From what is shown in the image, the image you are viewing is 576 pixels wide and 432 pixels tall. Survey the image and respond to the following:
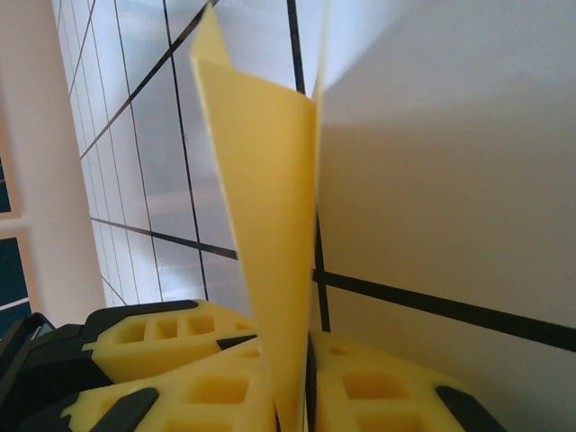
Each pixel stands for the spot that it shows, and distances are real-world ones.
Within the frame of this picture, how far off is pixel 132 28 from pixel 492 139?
23.8cm

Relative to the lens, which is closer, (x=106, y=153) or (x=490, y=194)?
(x=490, y=194)

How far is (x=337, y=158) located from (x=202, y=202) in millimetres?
99

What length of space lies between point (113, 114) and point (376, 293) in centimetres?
30.8

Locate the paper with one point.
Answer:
(265, 207)

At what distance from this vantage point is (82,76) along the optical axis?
1.411ft

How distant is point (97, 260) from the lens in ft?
2.112

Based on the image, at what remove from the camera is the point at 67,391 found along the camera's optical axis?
11.4 centimetres

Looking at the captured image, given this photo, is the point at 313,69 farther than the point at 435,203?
Yes

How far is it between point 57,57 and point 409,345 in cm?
73.3

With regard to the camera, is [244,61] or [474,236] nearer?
[474,236]

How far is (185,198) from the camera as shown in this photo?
19.5 cm

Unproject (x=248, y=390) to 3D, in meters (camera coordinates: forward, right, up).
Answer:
(0.064, -0.007, -0.031)

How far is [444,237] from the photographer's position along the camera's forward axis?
72mm

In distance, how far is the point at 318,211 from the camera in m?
0.103

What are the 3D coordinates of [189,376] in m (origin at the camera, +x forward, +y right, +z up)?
(0.069, -0.019, -0.030)

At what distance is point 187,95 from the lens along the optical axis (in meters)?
0.169

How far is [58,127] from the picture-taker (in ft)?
1.985
